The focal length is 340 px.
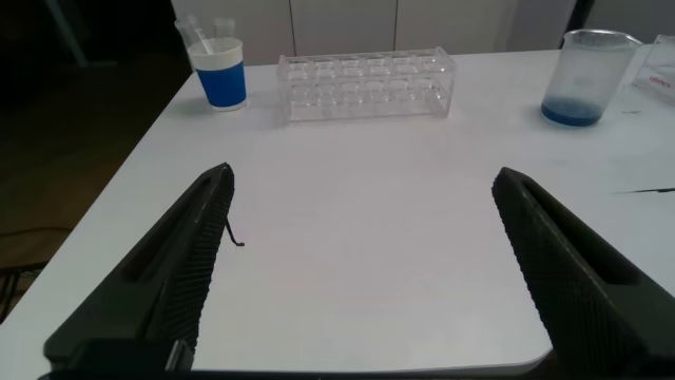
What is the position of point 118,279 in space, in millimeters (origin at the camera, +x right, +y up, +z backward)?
(-44, -19, -70)

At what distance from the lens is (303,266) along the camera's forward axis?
0.983 ft

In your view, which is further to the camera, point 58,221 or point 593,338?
point 58,221

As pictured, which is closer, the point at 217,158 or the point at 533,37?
the point at 217,158

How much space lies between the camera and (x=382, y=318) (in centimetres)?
26.1

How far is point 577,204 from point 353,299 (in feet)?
0.827

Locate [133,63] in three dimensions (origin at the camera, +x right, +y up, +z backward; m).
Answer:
(-1.648, 1.040, -2.816)

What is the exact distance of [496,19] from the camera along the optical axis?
107.0cm

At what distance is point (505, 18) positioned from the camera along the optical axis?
105.1 centimetres

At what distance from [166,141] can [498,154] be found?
0.431 meters

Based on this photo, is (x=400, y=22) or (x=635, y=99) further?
(x=400, y=22)

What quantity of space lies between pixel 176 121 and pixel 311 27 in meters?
0.960

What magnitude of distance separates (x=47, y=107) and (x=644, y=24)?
133.02 inches

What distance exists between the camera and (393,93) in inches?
18.55

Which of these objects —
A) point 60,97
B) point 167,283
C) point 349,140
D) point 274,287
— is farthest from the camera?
point 60,97

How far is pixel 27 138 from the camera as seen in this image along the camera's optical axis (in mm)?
1992

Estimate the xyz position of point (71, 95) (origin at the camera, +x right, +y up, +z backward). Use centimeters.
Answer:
(-186.7, 66.9, -242.2)

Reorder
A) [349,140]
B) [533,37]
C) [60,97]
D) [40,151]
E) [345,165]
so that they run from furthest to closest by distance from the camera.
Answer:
[60,97] → [40,151] → [533,37] → [349,140] → [345,165]

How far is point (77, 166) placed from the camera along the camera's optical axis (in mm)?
1764

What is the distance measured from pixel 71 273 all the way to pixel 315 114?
1.096ft

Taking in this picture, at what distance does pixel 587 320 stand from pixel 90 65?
3.617 metres

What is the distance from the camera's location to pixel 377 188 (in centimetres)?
37.3

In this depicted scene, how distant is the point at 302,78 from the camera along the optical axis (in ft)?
1.503
